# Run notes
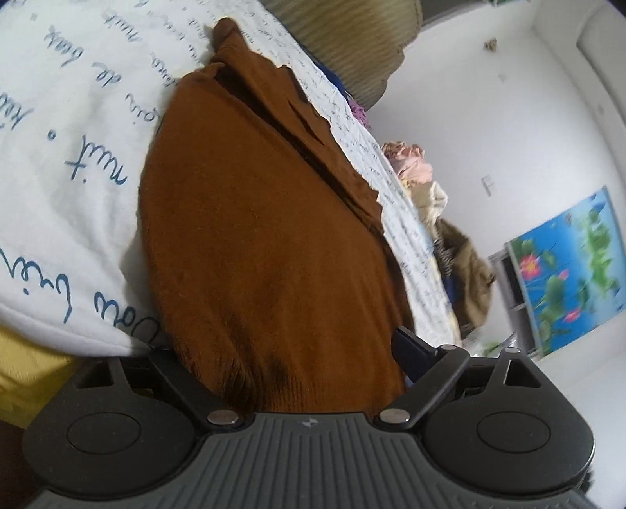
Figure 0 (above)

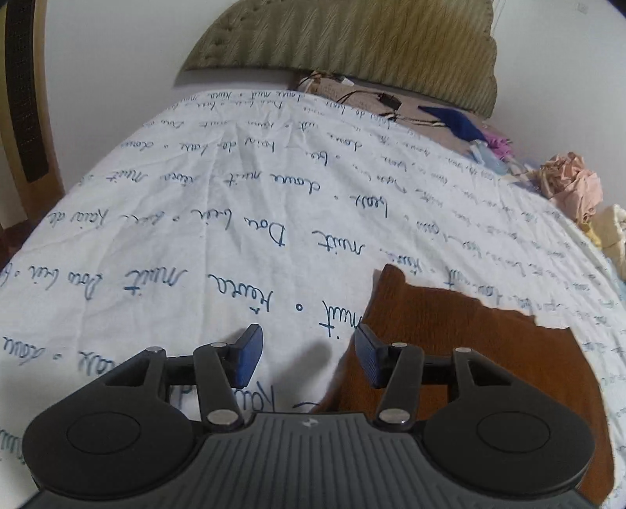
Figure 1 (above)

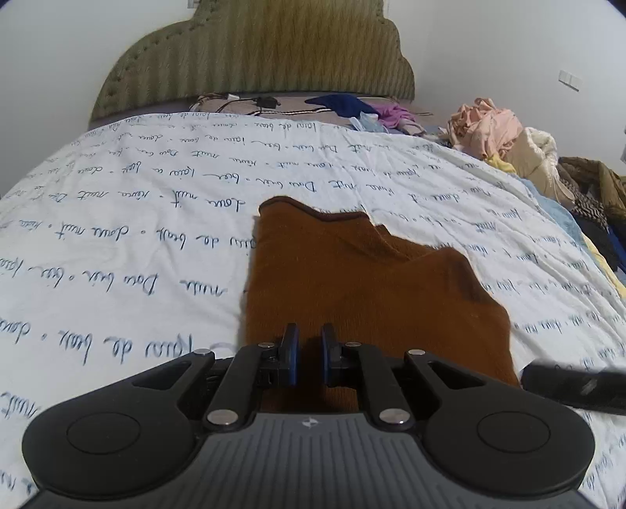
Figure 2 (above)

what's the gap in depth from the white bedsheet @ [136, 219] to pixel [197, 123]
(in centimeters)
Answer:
23.3 cm
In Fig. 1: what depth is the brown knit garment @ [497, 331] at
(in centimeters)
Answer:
23.4 cm
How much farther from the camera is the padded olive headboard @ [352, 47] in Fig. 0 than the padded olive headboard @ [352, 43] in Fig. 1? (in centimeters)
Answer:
63.5 cm
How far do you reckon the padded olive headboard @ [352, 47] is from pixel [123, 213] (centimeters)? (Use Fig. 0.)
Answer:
192.2 cm
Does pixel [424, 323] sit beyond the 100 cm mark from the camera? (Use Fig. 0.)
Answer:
no
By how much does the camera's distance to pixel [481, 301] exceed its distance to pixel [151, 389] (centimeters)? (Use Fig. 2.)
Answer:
17.0 cm
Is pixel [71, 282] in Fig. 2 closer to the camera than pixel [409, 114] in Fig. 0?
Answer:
yes
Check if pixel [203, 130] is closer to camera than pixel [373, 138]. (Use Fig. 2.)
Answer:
yes
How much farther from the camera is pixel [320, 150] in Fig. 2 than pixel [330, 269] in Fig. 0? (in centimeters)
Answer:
21.8 cm
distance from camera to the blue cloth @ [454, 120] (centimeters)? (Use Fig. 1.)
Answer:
91.5 cm
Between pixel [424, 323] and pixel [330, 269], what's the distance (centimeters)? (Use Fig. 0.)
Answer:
36.5 cm
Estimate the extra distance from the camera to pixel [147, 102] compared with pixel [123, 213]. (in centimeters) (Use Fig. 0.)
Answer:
3.6 cm
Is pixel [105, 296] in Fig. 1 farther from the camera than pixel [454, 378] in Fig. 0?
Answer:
yes
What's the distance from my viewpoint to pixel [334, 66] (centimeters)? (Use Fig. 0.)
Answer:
161.7 cm
